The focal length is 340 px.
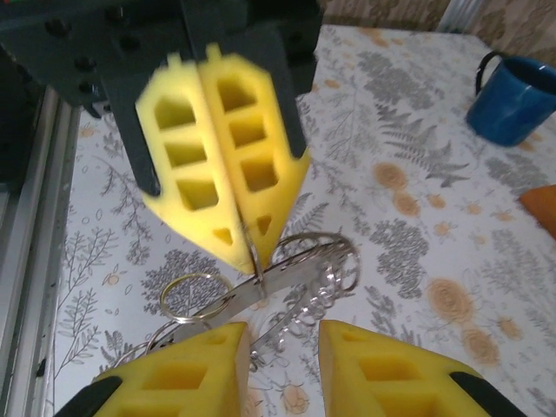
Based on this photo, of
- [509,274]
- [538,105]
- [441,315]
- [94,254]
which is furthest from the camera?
[538,105]

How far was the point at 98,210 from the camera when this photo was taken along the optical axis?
29.0cm

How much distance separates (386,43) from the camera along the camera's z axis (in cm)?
59.3

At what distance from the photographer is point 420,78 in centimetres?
53.4

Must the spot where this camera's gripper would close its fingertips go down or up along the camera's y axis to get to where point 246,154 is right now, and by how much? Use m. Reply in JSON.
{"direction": "up", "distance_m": 0.051}

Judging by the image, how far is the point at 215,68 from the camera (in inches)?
3.77

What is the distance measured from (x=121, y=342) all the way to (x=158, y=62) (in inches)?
8.01

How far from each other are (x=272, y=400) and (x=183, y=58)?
0.215m

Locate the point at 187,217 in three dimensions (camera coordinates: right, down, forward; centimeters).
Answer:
(-2.7, 0.3, 9.9)

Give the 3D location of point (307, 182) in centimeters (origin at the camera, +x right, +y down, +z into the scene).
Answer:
(2.8, -2.7, 35.3)

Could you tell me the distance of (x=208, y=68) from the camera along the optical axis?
9.6cm

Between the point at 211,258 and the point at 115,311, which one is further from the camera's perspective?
the point at 211,258

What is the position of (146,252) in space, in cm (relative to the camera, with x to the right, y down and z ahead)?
(-10.9, 3.6, 27.4)

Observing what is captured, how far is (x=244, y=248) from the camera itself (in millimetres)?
102

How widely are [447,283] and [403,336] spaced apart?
0.075 m

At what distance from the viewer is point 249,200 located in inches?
3.97

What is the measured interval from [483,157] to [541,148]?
113mm

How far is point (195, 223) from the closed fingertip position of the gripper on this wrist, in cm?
4.1

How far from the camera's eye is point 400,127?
0.443 metres

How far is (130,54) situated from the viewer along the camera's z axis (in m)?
0.097

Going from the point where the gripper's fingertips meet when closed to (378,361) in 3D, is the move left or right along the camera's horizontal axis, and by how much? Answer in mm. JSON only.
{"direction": "right", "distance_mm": 19}

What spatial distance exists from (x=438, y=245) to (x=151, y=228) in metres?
0.269

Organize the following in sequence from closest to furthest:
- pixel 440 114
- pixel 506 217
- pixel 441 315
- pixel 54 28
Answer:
pixel 54 28
pixel 441 315
pixel 506 217
pixel 440 114

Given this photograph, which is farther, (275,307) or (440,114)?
(440,114)

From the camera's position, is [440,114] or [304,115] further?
[440,114]

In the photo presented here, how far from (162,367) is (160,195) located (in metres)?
0.047

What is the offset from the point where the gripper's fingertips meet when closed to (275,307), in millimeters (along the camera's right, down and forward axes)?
(-5, 42, 172)
